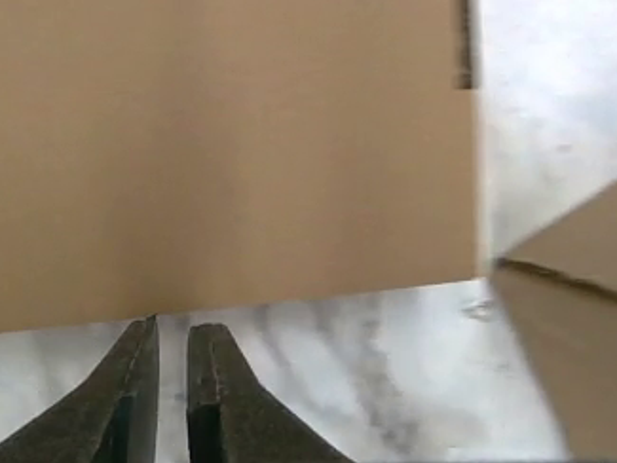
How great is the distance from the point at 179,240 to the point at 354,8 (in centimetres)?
5.8

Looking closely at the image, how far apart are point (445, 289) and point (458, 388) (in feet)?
0.091

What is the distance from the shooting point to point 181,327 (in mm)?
184

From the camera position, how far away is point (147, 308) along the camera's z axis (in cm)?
15.0

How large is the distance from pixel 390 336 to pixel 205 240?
0.225 ft

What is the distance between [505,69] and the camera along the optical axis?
0.651 ft

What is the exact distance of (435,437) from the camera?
0.207 meters

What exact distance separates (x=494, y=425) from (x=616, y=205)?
66mm

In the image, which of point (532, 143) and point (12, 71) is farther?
point (532, 143)

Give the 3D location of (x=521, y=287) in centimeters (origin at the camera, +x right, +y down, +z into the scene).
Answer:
(5.2, 1.4, 19.1)

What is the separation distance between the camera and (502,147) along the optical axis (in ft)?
0.659

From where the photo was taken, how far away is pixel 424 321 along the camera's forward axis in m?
0.201

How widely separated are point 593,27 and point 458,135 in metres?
0.067

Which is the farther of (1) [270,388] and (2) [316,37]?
(1) [270,388]

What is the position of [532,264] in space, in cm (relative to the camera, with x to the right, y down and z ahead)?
(5.3, 0.8, 18.9)

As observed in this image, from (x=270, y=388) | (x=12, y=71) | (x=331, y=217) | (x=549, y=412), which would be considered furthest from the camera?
(x=549, y=412)

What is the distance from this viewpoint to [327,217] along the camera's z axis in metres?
0.157

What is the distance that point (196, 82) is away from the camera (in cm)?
14.6

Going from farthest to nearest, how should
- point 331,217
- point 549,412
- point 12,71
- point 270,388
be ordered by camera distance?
point 549,412, point 270,388, point 331,217, point 12,71

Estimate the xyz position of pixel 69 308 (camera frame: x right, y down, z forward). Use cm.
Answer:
(-4.9, 1.6, 14.7)

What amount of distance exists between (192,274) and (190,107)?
34 millimetres

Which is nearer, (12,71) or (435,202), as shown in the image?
(12,71)

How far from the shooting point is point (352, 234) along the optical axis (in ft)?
0.522
